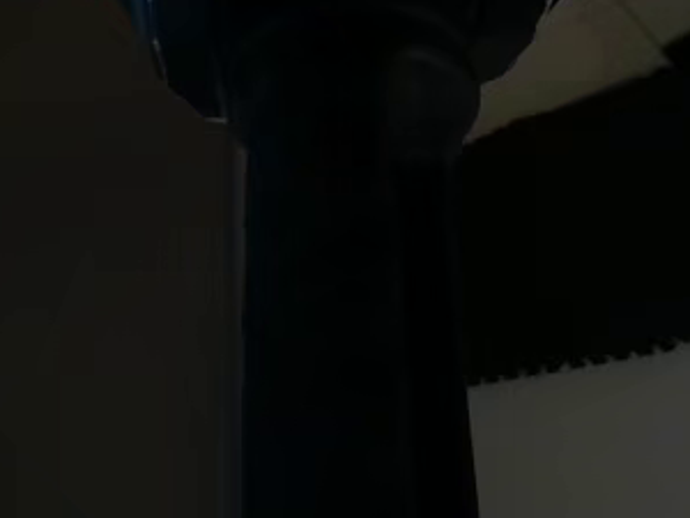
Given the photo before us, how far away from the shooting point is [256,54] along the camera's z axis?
7.5cm

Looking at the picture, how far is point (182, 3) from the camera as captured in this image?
0.077 meters

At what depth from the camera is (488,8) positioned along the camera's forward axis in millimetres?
86

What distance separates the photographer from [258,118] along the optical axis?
74mm
